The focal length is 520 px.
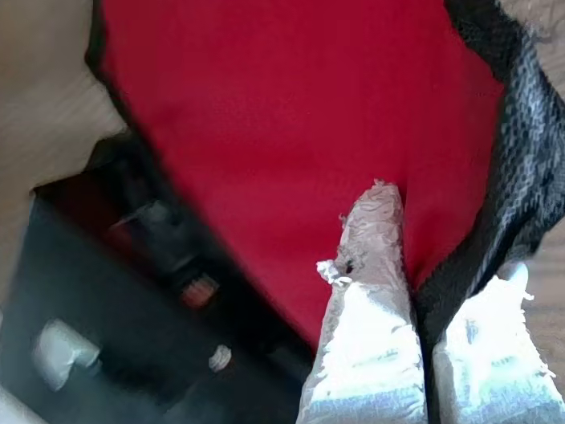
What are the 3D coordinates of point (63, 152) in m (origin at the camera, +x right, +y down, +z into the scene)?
(-0.188, -0.051, 0.487)

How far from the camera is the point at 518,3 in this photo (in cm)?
27.7

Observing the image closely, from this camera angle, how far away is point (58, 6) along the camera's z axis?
43.9 centimetres

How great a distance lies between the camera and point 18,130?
0.504m

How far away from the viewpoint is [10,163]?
52.3cm

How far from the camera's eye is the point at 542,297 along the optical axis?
31.2 centimetres

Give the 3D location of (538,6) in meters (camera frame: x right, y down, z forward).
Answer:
(0.141, -0.114, 0.272)

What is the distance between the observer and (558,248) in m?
0.299

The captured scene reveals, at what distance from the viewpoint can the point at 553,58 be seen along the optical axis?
0.275m

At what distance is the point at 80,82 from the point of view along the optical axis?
453mm

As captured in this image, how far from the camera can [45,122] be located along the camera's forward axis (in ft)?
1.592
